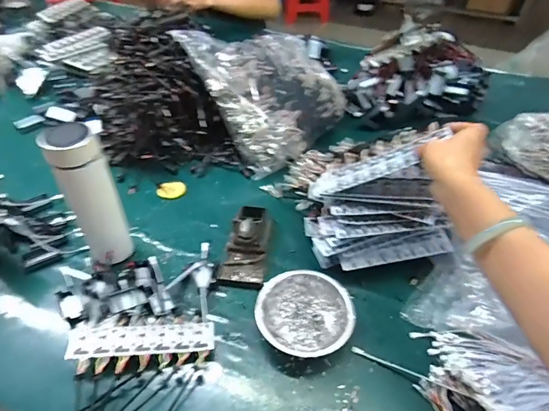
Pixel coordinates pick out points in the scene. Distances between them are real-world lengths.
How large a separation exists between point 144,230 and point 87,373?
27.8 cm

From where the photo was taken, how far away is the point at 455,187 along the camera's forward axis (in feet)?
1.352

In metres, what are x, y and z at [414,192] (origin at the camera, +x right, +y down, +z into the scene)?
(0.198, -0.019, 0.545)

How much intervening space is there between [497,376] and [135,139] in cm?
68.4

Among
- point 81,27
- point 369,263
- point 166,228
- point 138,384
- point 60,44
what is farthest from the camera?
point 81,27

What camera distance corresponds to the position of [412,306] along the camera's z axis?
1.871 ft

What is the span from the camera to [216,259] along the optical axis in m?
0.623

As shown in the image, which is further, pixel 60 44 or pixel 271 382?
pixel 60 44

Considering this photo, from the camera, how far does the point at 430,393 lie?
1.574 feet

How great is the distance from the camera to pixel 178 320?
0.531 meters

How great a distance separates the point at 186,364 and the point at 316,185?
307 millimetres

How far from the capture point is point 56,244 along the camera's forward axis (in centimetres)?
61.7

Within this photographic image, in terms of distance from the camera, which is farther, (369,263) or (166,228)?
(166,228)

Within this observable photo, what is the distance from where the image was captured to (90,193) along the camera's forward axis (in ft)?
1.720

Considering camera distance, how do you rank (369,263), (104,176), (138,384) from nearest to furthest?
(138,384) → (104,176) → (369,263)

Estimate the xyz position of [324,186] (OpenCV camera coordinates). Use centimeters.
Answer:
(7.4, -2.9, 57.1)

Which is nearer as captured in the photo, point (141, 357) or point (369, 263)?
point (141, 357)

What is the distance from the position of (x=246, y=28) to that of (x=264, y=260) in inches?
44.69

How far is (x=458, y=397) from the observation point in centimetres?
47.6

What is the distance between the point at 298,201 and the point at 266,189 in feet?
0.264

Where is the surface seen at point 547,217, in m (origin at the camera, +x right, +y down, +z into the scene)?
(0.407, 0.018, 0.573)

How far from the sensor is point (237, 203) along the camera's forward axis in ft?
2.409

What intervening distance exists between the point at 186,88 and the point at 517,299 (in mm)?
632
